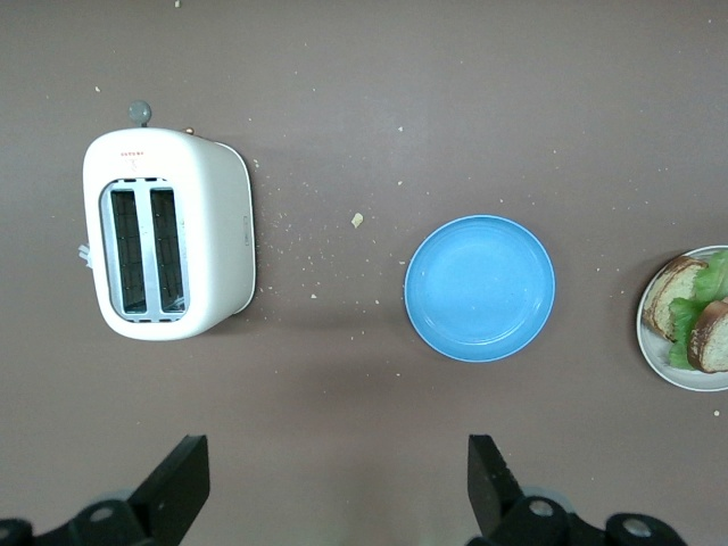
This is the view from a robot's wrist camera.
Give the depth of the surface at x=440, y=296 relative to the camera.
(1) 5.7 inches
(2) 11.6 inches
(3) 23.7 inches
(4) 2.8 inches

3

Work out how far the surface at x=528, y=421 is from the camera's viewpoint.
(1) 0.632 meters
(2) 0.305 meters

1

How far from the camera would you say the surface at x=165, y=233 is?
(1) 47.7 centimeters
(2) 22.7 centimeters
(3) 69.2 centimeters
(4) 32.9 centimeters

1

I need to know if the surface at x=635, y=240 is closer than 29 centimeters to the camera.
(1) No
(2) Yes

1

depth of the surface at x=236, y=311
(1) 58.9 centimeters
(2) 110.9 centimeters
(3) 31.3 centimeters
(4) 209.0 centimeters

1

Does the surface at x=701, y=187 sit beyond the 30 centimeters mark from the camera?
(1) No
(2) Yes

2

